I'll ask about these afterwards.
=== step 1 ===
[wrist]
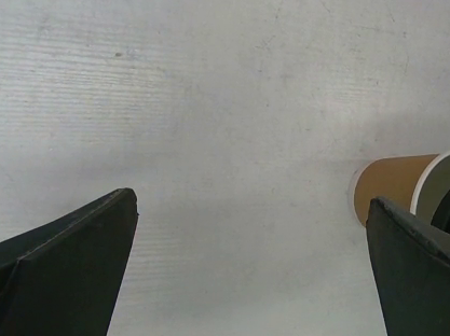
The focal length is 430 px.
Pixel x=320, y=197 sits 346 millimetres from the camera.
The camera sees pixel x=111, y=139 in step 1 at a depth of 292 millimetres.
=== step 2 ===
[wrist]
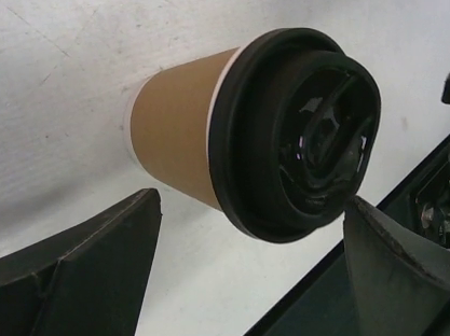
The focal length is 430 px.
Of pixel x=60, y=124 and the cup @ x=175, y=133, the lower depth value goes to the cup @ x=175, y=133.
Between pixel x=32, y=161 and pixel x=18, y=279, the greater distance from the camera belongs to pixel x=32, y=161.
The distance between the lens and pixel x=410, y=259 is 85 millimetres.
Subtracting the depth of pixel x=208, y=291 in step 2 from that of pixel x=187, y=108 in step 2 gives -115 millimetres.
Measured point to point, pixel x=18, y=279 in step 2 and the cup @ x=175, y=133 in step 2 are 103 millimetres apart.
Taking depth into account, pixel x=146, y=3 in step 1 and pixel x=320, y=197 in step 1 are 198 millimetres apart.
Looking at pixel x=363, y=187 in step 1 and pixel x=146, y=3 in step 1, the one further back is pixel x=363, y=187 in step 1.
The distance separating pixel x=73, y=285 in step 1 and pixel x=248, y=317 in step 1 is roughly 249 millimetres.
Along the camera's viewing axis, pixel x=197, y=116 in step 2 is 156 millimetres out.
